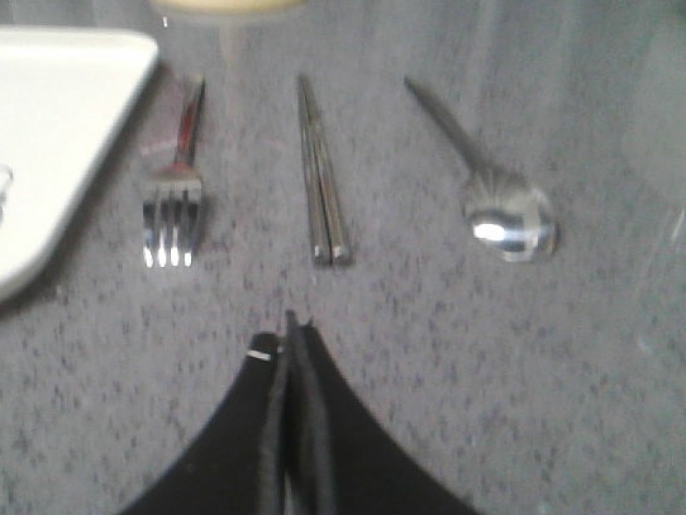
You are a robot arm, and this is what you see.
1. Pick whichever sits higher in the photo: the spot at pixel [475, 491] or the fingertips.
The fingertips are higher in the photo.
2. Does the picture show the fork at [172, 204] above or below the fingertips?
In the picture, the fork at [172, 204] is above the fingertips.
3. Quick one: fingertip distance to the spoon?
I estimate 18.2 cm.
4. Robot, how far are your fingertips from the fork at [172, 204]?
My estimate: 15.3 cm.
